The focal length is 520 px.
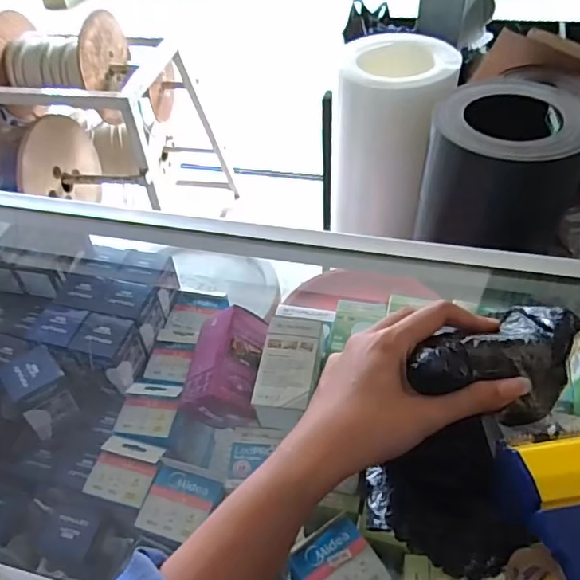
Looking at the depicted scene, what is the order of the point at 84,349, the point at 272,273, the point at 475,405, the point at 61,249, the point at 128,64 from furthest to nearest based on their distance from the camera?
the point at 128,64, the point at 272,273, the point at 61,249, the point at 84,349, the point at 475,405

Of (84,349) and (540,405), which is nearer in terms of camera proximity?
(540,405)

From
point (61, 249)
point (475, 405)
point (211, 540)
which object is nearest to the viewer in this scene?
point (211, 540)

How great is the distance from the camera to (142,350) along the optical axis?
57.5 cm

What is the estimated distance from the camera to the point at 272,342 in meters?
0.516

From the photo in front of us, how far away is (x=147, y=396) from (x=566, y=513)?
0.421 metres

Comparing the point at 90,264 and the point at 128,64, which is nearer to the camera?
the point at 90,264

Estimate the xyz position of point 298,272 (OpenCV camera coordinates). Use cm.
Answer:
(1.6, -3.3, 101.4)

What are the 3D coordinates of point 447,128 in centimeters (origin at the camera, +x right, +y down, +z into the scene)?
(23.0, -23.4, 79.1)

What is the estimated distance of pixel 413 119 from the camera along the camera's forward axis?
0.991 m

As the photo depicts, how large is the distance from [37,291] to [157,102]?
1382 millimetres

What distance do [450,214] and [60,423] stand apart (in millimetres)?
662

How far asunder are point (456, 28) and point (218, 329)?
4.870 ft

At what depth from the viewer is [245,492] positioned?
0.848 feet

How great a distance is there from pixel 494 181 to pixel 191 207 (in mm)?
1702

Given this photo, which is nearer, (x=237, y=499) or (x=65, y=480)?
(x=237, y=499)

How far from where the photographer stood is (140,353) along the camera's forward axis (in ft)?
1.876

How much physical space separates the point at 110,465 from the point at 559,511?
1.324ft

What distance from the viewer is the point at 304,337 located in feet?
1.711

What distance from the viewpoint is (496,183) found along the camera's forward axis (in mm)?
790

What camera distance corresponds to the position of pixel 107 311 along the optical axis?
55.9 centimetres

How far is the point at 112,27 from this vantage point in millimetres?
1427

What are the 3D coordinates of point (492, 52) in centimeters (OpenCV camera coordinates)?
(48.9, -57.0, 132.3)
